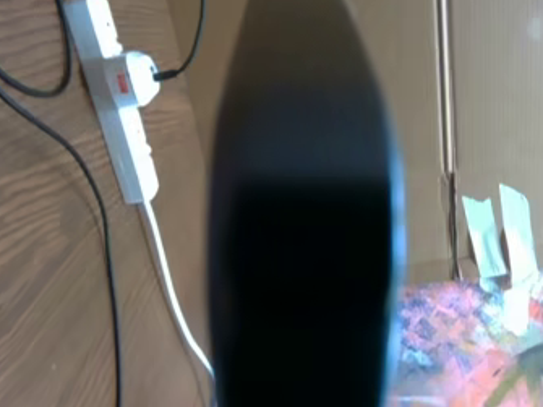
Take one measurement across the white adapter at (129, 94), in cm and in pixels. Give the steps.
True size ≈ 6.5 cm
Endpoints: (95, 105), (158, 85)
Apparent size = √((158 - 95)² + (105 - 85)²) = 66 px
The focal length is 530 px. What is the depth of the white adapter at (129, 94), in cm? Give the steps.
Depth = focal length · true size / apparent size = 530 · 6.5 / 66 = 52.2 cm
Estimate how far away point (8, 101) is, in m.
0.373
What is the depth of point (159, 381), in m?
0.602
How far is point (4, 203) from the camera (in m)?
0.362
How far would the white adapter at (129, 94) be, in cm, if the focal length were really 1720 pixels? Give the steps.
Depth = focal length · true size / apparent size = 1720 · 6.5 / 66 = 169.4 cm
